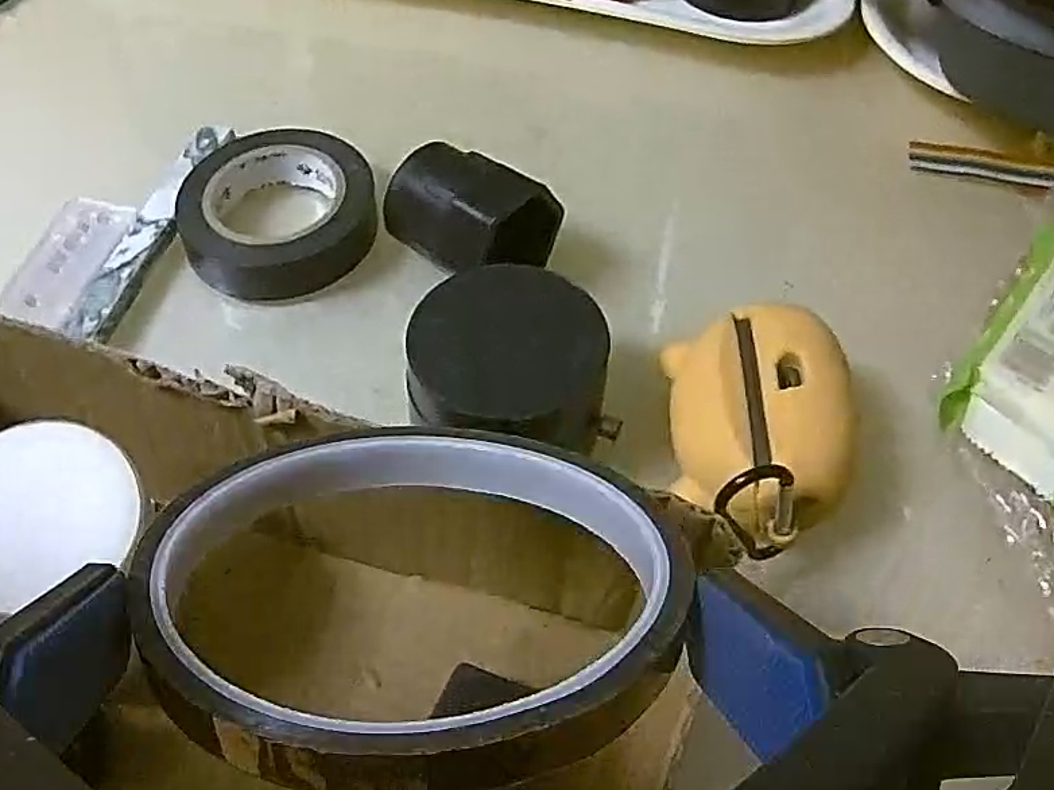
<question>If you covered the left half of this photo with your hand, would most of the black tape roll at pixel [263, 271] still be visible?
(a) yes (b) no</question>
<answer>b</answer>
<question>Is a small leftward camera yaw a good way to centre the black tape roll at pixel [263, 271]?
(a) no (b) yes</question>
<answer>b</answer>
